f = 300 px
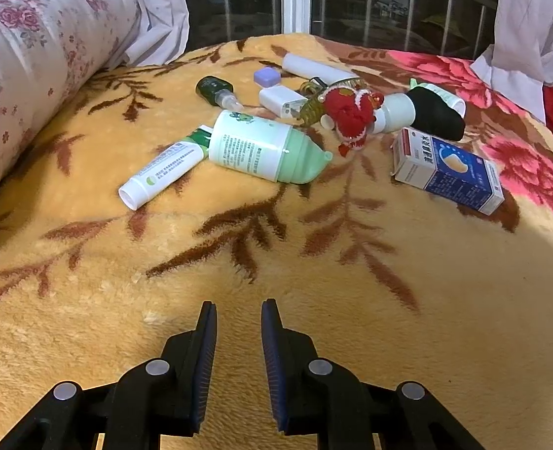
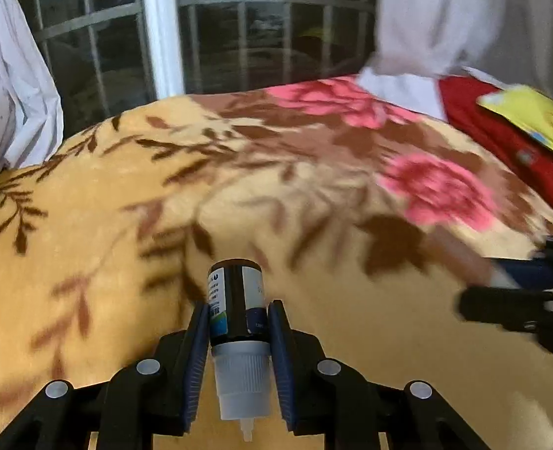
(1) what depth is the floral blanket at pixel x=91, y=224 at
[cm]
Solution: 29.5 cm
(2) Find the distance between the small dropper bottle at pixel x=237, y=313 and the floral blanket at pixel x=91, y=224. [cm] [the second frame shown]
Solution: 27.1 cm
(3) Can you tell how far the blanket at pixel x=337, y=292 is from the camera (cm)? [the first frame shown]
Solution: 17.3 cm
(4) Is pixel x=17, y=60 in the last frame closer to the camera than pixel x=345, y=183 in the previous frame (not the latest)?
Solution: No
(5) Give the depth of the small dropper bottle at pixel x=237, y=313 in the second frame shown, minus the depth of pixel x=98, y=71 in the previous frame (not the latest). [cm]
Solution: -34.2 cm
